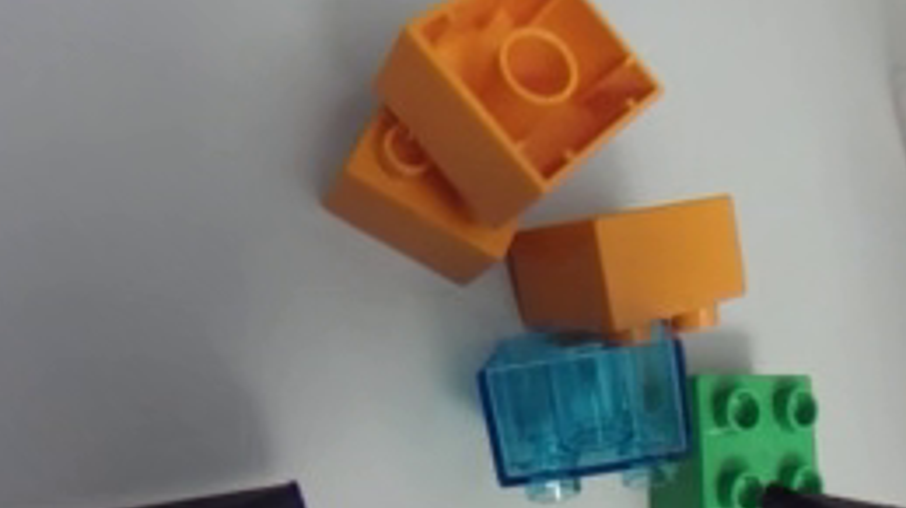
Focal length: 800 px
The small orange brick at (627, 264) appears at a camera distance of 5.2in.
To fit around the small orange brick at (627, 264), the fingers should spread 0.9in.
Taking its longest dimension, the small orange brick at (627, 264) measures about 1.7in.
Of the small green brick at (739, 453) and the large orange brick at (508, 89), the lower depth value goes to the large orange brick.
